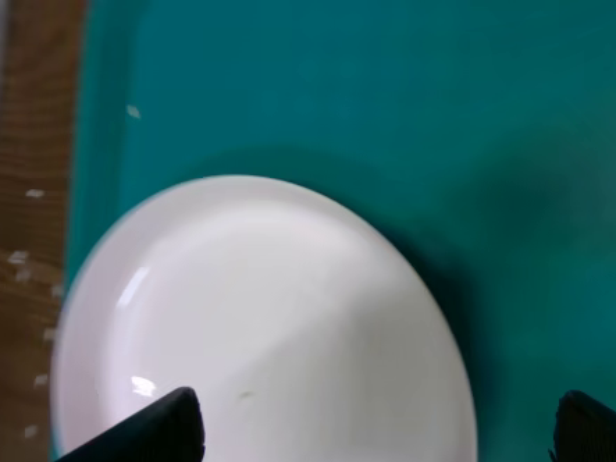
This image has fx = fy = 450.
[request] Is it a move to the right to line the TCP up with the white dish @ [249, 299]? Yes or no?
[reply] No.
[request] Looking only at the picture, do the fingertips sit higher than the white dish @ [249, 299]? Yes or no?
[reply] No.
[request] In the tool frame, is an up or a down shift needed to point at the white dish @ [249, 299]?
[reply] It's down.
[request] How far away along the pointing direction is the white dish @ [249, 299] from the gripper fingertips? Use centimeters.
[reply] Still 9.5 cm.
